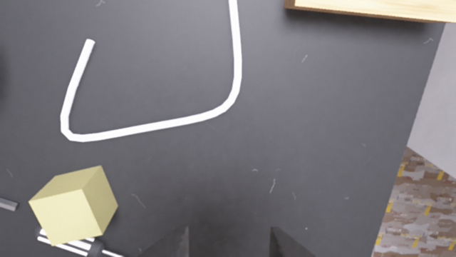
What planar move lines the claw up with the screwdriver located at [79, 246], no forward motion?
4.6 inches to the left; 3.3 inches down
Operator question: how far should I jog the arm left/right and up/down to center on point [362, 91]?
3.7 inches to the right; 1.3 inches up
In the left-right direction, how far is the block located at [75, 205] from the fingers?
4.0 inches to the left
